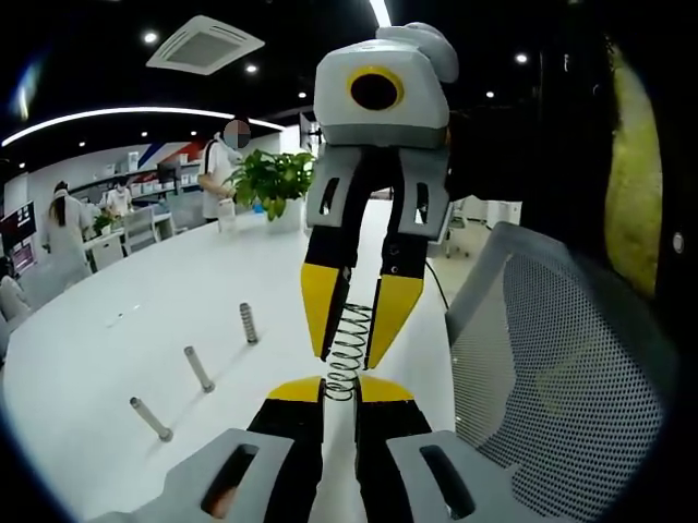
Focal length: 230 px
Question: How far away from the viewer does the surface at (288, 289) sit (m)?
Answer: ~0.425 m.

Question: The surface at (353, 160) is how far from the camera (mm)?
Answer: ~129 mm.

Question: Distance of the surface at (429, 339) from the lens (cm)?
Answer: ~28.2 cm.

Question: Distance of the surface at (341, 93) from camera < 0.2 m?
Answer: Yes.

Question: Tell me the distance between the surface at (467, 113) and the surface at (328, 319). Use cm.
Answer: ~22.0 cm.

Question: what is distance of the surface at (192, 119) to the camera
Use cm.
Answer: ~361.2 cm.

